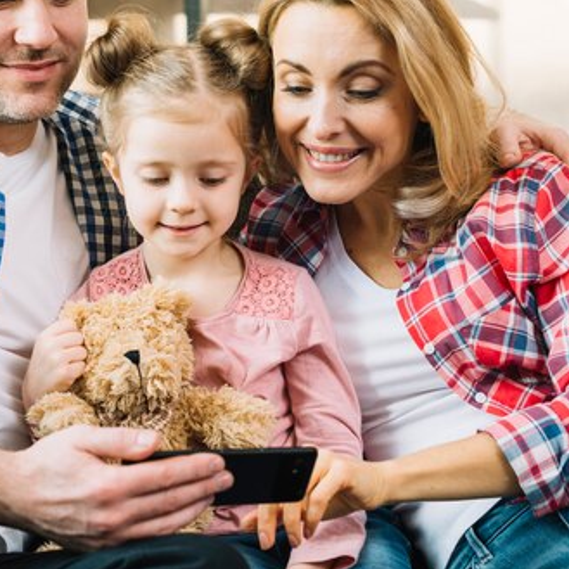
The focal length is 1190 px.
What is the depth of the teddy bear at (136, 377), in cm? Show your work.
Edges: (25, 411), (277, 432)
Actual size ≈ 28.4 cm
Apparent size = √((277 − 25)² + (432 − 411)²) = 253 px
Distance from the camera = focal length × actual size / apparent size = 1190 × 28.4 / 253 = 133.6 cm
